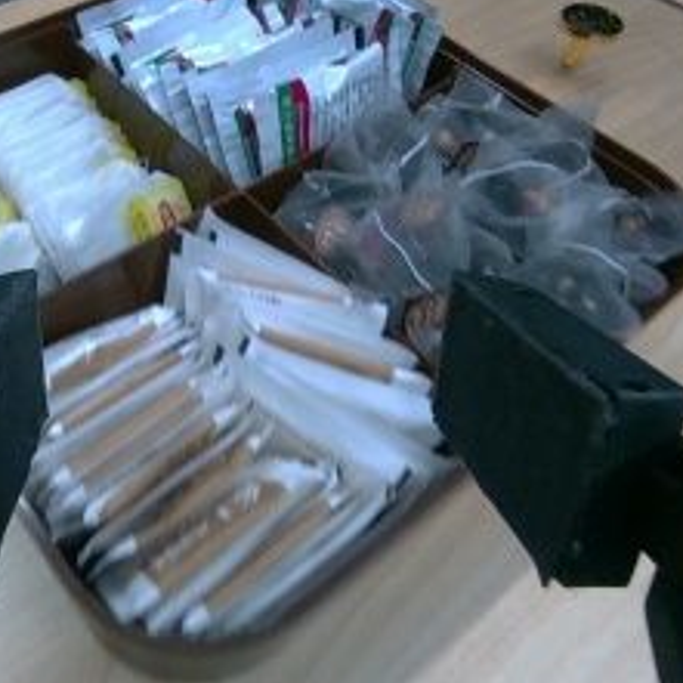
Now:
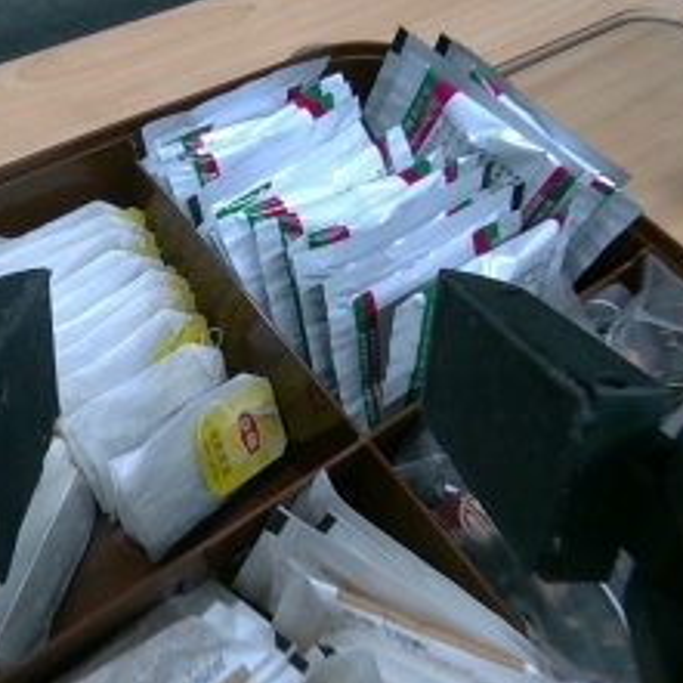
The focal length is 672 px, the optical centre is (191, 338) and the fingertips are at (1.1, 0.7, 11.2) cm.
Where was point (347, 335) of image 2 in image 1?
[233, 139]
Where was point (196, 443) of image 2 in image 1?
[126, 220]
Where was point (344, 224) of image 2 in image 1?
[225, 60]
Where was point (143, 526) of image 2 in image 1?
[85, 266]
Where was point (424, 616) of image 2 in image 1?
[279, 282]
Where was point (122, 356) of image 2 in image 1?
[69, 166]
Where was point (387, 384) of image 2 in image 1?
[265, 168]
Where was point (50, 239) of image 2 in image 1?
[13, 99]
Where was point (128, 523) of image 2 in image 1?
[75, 270]
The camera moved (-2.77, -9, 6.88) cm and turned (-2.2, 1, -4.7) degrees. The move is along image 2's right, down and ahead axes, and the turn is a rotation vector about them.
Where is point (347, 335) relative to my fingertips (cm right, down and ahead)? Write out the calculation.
Match in image 1: (233, 139)
Lens distortion: small
With the camera's turn undone = (233, 139) rotated by (2.2, -1, 4.7) degrees = (239, 115)
Parallax in y = 115 - 335 = -220 px
Pixels from centre = 115 - 338 = -223 px
Depth = (focal length * move down - pixels from centre * move ahead) / parallax = (672 * (-9) - (-223) * 6.88) / (-220) = (-6048 - (-1534.24)) / (-220) = -4513.76 / (-220) = 20.5 cm
Right of the camera = (x - centre x) * depth / focal length = (347 - 191) * 20.5 / 672 = 4.8 cm
Down from the camera = (y - centre y) * depth / focal length = (335 - 338) * 20.5 / 672 = -0.1 cm
From the fingertips = (right, down, depth) - fingertips = (4.8, -0.1, 20.5) - (1.1, 0.7, 11.2) = (3.7, -0.8, 9.3) cm
Between the fingers? no
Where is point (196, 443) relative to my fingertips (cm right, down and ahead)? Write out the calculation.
Match in image 1: (126, 220)
Lens distortion: small
With the camera's turn undone = (126, 220) rotated by (2.2, -1, 4.7) degrees = (125, 188)
Parallax in y = 188 - 443 = -255 px
Pixels from centre = 188 - 338 = -150 px
Depth = (focal length * move down - pixels from centre * move ahead) / parallax = (672 * (-9) - (-150) * 6.88) / (-255) = (-6048 - (-1032)) / (-255) = -5016 / (-255) = 19.7 cm
Right of the camera = (x - centre x) * depth / focal length = (196 - 191) * 19.7 / 672 = 0.1 cm
Down from the camera = (y - centre y) * depth / focal length = (443 - 338) * 19.7 / 672 = 3.1 cm
From the fingertips = (right, down, depth) - fingertips = (0.1, 3.1, 19.7) - (1.1, 0.7, 11.2) = (-1.0, 2.4, 8.5) cm
Between the fingers? no
